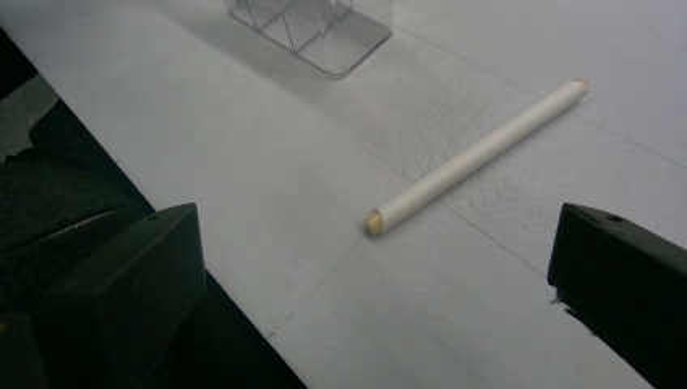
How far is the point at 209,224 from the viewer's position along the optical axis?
0.653 ft

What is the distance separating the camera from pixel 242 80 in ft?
0.806

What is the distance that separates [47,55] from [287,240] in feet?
0.891

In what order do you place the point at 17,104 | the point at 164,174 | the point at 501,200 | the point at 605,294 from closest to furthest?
the point at 605,294
the point at 501,200
the point at 164,174
the point at 17,104

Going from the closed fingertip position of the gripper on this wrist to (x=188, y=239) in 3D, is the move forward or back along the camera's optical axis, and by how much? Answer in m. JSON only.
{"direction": "back", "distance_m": 0.029}

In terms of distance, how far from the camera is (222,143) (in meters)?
0.223

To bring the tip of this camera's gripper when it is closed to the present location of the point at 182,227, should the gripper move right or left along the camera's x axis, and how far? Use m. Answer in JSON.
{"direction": "left", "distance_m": 0.046}

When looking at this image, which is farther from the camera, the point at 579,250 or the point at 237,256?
the point at 237,256

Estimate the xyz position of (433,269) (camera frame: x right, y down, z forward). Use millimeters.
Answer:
(44, 37, 171)

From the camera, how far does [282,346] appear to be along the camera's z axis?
165 millimetres

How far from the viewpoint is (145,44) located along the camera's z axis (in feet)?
0.911

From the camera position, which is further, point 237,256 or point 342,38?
point 342,38

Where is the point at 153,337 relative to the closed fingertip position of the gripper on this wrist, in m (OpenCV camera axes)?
(-0.046, 0.022, -0.043)

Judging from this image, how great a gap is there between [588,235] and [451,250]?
0.099 meters

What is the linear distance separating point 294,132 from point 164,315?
0.160m

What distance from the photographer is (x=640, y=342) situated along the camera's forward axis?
0.066 meters

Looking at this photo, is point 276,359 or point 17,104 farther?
point 17,104

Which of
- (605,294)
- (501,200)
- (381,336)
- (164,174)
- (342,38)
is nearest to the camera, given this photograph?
(605,294)

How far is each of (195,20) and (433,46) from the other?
190 mm

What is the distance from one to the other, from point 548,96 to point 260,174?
0.558 feet

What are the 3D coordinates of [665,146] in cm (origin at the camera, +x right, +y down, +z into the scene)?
(16.9, -2.5, 18.4)

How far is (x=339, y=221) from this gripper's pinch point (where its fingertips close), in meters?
0.078

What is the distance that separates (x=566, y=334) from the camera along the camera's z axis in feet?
0.496

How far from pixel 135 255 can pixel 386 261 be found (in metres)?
0.128

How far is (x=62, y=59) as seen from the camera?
0.283 m

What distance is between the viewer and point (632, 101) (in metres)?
0.198

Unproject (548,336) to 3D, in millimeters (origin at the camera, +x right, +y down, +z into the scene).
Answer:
(89, 62, 152)
